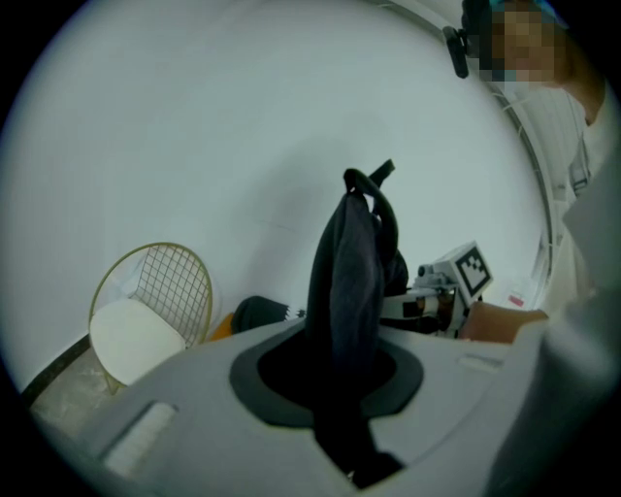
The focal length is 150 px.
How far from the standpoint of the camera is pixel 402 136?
47.7 centimetres

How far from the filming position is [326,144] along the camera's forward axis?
0.459m

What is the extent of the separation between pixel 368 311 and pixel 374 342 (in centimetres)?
2.1

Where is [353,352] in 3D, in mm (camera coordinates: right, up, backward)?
(23, -61, -72)

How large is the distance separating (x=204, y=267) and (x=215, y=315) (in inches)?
9.12

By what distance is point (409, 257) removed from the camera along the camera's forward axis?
0.583m

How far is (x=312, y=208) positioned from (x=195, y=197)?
0.433 m

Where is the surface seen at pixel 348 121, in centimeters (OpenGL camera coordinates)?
(13.5, 47.8, -44.8)

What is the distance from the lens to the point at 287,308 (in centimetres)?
55.3

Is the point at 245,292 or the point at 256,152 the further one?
the point at 245,292

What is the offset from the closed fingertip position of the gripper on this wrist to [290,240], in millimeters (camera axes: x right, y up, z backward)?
(-88, 79, -405)

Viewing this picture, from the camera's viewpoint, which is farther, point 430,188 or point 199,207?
point 430,188

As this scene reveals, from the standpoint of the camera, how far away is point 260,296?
21.06 inches

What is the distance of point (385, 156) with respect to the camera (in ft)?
1.609

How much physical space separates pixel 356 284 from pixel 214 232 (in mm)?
553

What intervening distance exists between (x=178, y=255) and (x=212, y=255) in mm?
160

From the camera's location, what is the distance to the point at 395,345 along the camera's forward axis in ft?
0.232

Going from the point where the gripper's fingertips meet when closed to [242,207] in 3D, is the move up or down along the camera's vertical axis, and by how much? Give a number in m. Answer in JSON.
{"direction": "up", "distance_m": 0.193}

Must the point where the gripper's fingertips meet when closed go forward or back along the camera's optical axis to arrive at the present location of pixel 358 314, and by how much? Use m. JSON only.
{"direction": "back", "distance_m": 0.038}

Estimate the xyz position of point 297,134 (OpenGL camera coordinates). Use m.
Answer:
(-0.055, 0.398, -0.439)

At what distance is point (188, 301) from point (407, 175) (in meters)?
1.056

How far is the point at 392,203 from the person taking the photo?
1.733 feet

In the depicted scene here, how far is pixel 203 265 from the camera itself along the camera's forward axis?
47.6 centimetres

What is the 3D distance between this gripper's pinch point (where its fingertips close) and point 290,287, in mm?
463
